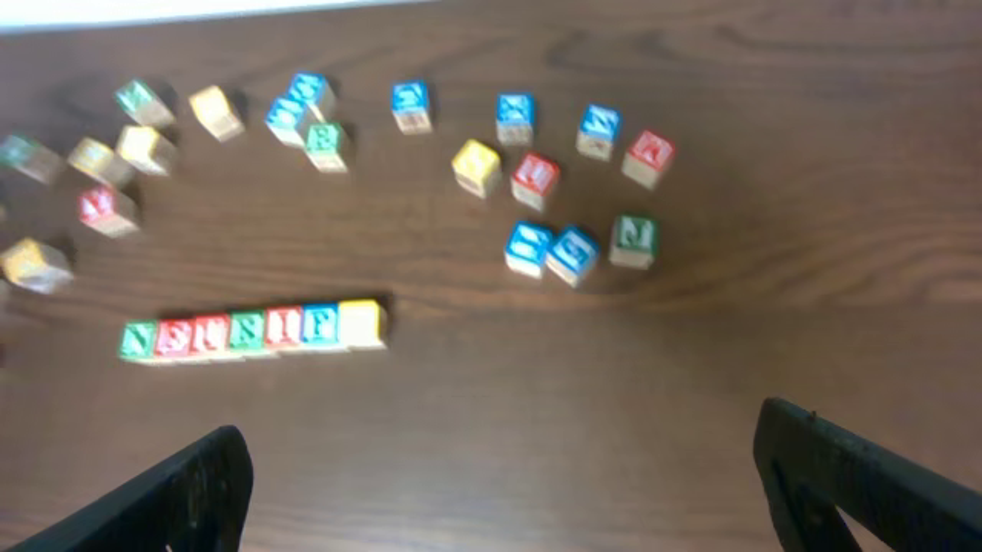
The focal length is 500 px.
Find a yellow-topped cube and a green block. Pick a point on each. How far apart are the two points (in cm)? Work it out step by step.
Yellow-topped cube: pixel (476, 161), depth ≈ 42.4 cm
Green block: pixel (138, 342), depth ≈ 39.6 cm
Difference across the image ≈ 30.9 cm
Depth difference = 42.4 - 39.6 = 2.8 cm
Straight-line distance = √(difference across the image² + depth difference²) = √(30.9² + 2.8²) = 31.0 cm
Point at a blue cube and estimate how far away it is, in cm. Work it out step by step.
Position in the image: (530, 239)
Edge pixels: (520, 271), (534, 226)
Span in pixels = √((534 - 520)² + (271 - 226)²) = 47 px
True span ≈ 3.8 cm
Distance = focal length × true span / span in pixels = 500 × 3.8 / 47 = 40.4 cm
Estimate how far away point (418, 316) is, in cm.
41.6
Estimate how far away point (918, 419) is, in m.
0.360
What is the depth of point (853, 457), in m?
0.070
